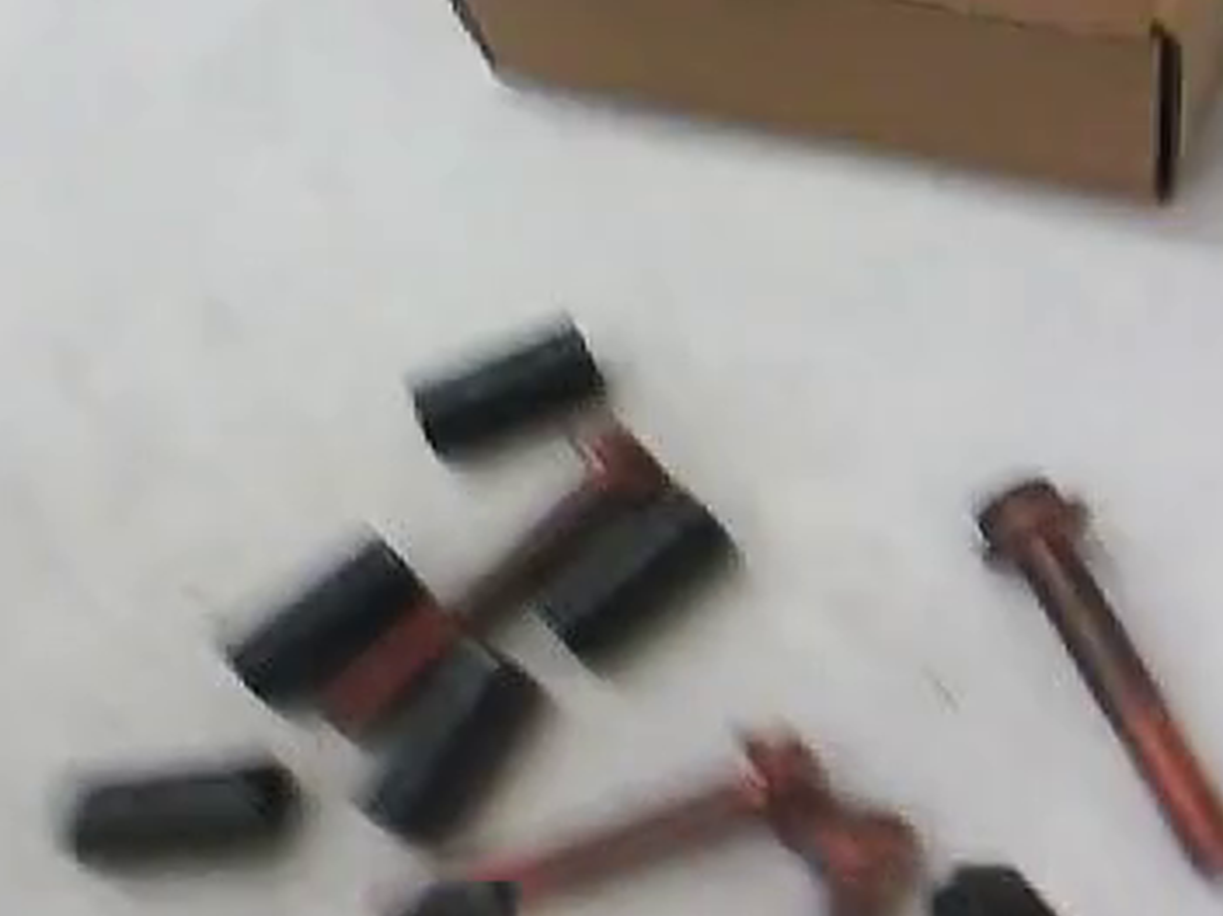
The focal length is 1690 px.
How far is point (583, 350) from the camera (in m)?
0.334
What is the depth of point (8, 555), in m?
0.361
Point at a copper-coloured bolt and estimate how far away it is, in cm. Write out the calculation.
Position in the image: (1033, 527)
Opposite edges: (1015, 487), (1210, 877)
Apparent span = √((1210 - 1015)² + (877 - 487)²) = 436 px
Actual span ≈ 7.2 cm
Depth = focal length × actual span / apparent span = 1690 × 7.2 / 436 = 27.9 cm
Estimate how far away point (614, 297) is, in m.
0.349
